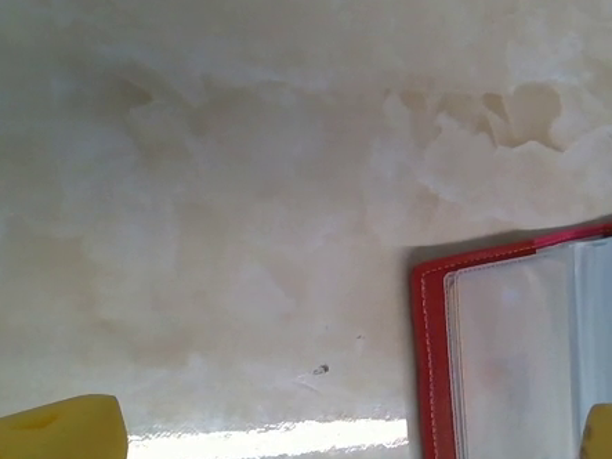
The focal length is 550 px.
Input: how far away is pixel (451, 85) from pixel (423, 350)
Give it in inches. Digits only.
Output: 3.9
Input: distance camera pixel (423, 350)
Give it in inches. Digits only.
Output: 7.8
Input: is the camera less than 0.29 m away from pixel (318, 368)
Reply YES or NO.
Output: YES.
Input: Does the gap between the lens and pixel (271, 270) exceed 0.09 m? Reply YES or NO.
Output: YES.
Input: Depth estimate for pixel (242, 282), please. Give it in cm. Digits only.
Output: 18.1
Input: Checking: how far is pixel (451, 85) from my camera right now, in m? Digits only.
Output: 0.200
